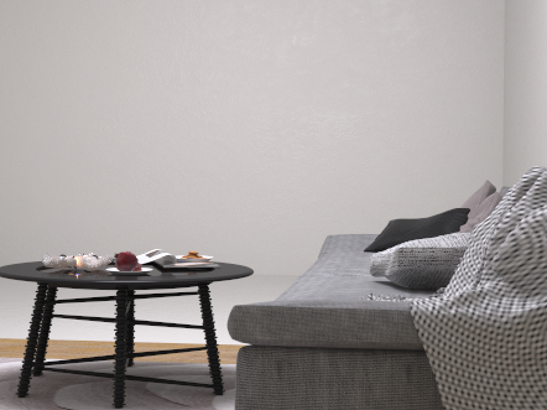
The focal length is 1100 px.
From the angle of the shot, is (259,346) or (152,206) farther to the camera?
(152,206)

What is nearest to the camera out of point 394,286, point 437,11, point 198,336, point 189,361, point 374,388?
point 374,388

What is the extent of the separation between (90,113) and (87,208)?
779mm

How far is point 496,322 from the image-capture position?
2.47 m

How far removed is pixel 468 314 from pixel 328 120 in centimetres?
636

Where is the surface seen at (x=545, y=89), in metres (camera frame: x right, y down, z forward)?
(1.50, -0.64, 5.98)

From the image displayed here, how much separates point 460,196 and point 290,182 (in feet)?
4.49

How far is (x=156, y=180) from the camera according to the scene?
896 cm

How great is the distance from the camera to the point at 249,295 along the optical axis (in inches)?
289

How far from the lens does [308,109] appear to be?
28.8 feet

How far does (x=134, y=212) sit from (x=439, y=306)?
6.65m

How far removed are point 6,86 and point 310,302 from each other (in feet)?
23.0

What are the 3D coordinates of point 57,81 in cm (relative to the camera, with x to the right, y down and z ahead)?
(-177, -102, 904)

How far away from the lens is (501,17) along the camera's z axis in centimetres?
858

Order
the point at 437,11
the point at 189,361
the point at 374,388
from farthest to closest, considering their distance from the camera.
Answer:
the point at 437,11, the point at 189,361, the point at 374,388

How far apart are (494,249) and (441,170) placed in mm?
6036

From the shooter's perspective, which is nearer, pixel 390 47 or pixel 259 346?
pixel 259 346

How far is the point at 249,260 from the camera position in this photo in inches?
350

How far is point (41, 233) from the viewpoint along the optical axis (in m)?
9.08

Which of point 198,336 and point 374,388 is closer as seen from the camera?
point 374,388

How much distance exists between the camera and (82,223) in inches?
356

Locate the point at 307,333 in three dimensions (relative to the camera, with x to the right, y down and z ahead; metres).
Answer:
(0.08, 0.29, 2.53)

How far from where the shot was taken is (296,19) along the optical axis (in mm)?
8785
